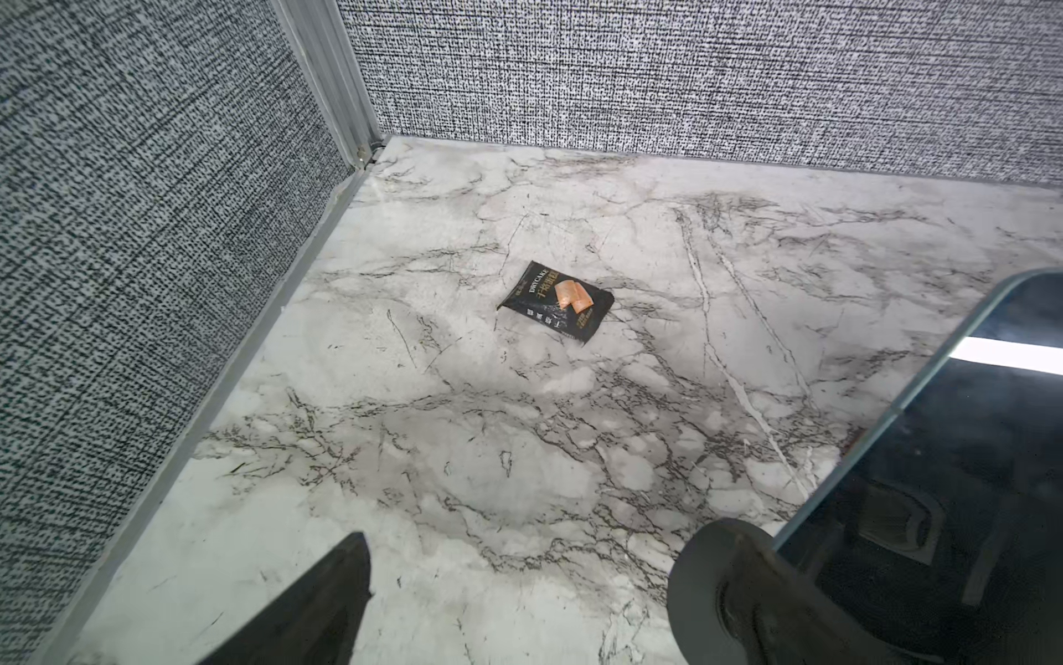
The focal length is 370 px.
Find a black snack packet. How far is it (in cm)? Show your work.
Position in the image: (533, 296)
Opposite edges: (516, 285), (601, 320)
Span in the image = sqrt((601 - 516)^2 + (320 - 285)^2) = 92 px
Physical span: about 7.0 cm
Distance from the camera = focal length * physical span / span in the image = 370 * 7.0 / 92 = 28.2 cm
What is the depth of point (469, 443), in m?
0.244
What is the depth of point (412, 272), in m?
0.322
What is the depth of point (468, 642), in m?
0.191
